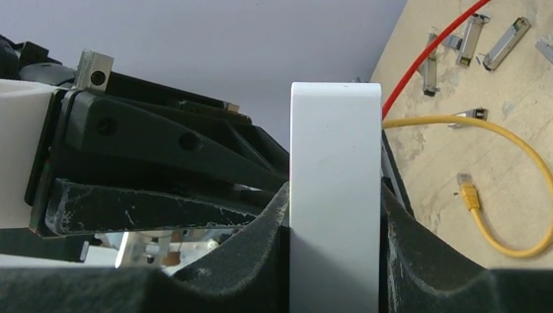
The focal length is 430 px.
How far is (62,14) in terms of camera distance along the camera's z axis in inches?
28.29

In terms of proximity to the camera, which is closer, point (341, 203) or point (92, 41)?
point (341, 203)

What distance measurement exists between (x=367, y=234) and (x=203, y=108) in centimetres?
14.3

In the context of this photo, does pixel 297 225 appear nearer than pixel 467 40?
Yes

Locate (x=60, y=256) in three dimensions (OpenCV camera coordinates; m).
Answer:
(-0.610, 0.285, 1.333)

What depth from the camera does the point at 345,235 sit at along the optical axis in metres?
0.102

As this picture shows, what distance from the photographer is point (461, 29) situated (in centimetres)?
47.6

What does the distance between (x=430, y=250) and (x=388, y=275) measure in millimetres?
18

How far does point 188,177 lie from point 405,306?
0.444 feet

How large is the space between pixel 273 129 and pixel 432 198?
0.435 meters

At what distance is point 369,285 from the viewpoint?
100 mm

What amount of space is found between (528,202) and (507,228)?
3.3 centimetres

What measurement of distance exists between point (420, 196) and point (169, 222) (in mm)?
380

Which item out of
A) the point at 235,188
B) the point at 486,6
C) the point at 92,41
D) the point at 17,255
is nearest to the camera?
the point at 235,188

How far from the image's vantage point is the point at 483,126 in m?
0.396

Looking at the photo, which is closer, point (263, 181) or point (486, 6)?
point (263, 181)

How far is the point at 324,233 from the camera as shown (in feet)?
0.335

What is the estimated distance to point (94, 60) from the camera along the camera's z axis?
7.30 inches

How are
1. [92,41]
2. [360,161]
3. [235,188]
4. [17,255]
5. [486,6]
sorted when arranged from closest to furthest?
[360,161], [235,188], [486,6], [92,41], [17,255]

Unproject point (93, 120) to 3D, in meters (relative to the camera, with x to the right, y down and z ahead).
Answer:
(-0.068, -0.014, 0.173)

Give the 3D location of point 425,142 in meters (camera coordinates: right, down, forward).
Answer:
(0.186, -0.017, 0.516)

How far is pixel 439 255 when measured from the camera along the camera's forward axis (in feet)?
0.263

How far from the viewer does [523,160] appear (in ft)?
1.137
